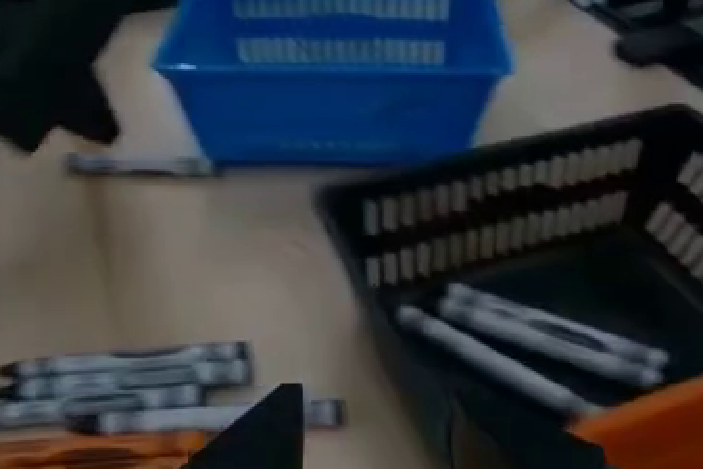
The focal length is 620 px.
Prompt: Give the fingertip-relative position of the loose crayons at <106, 421>, gripper frame. In centimeters, please.
Response: 8.5 cm left, then 5.0 cm down, then 8.4 cm forward

Prompt: How far is it, along the gripper's heading, from the fingertips to the black tray at <634, 266>, in centimeters?
Response: 14.8 cm

Prompt: To get my fingers lined up with the black tray at <634, 266>, which way and how far do I move sideways, in centimeters?
Response: 11.4 cm right

